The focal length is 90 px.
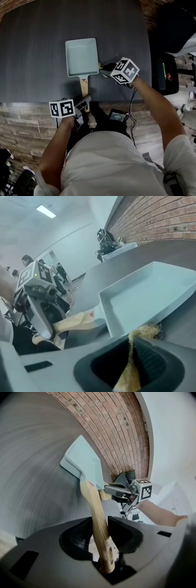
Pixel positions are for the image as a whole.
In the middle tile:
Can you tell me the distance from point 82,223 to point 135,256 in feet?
14.51

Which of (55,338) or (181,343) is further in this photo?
(55,338)

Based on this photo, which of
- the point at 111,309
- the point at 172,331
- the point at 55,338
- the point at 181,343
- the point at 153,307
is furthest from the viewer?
the point at 111,309

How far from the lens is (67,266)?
4.52 m

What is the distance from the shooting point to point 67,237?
3896 millimetres

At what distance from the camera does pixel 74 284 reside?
173.16 inches

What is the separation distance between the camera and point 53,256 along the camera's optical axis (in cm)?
434.5

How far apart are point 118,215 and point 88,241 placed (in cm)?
291.8

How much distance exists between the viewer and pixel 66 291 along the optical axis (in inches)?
146.83

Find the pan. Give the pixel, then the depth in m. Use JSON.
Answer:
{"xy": [145, 294], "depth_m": 0.188}

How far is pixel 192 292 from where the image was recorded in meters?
0.10

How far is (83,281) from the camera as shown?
1.930ft

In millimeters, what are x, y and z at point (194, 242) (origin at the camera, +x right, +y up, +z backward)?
(518, 310, -252)

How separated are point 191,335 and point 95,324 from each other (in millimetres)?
170

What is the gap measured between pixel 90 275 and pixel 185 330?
596mm

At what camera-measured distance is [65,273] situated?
4569 millimetres

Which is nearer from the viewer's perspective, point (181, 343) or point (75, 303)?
point (181, 343)

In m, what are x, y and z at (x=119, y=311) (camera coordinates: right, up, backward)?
(0.048, -0.041, -0.199)
